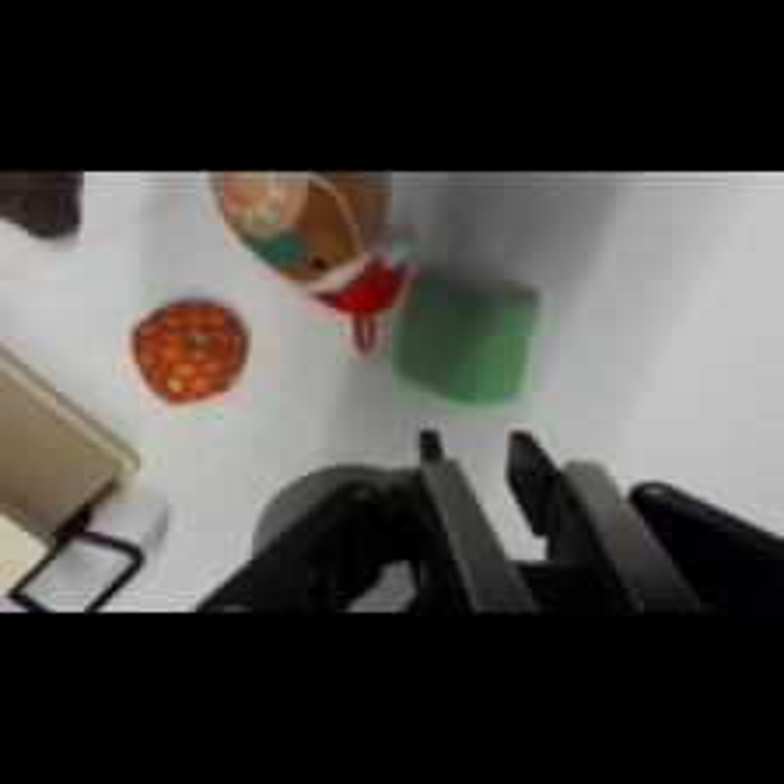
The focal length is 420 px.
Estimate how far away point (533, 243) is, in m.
0.305
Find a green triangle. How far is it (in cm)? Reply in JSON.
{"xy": [467, 337], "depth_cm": 28.3}
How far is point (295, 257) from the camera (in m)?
0.238
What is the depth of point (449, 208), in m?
0.295
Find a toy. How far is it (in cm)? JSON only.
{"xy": [316, 225], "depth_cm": 22.6}
